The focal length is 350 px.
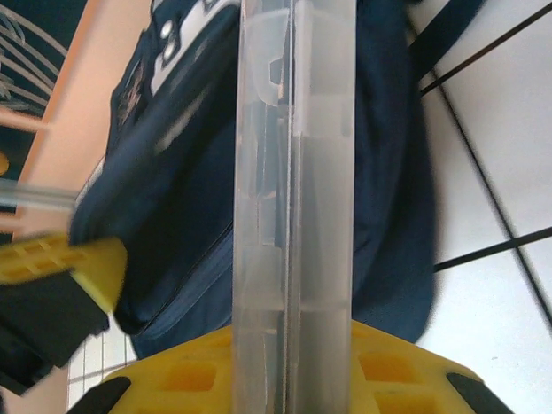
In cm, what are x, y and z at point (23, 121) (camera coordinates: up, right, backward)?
(15.6, -45.8, -63.0)

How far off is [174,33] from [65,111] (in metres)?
0.427

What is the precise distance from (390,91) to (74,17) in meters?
0.471

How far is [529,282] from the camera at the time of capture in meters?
0.158

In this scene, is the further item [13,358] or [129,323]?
[129,323]

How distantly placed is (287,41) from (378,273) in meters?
0.168

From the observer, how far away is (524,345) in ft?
0.513

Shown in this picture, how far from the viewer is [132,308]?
221 millimetres

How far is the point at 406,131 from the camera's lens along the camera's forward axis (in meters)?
0.205

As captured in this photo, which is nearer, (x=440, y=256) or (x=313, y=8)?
(x=313, y=8)

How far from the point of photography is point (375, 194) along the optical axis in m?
0.205

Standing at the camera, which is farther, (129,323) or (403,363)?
(129,323)

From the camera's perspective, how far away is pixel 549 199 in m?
0.157

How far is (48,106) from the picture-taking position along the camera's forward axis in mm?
606

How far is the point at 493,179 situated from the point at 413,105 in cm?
6.4

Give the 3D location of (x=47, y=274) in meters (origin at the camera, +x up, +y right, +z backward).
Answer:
(-0.032, -0.109, -0.166)

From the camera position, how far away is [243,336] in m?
0.058
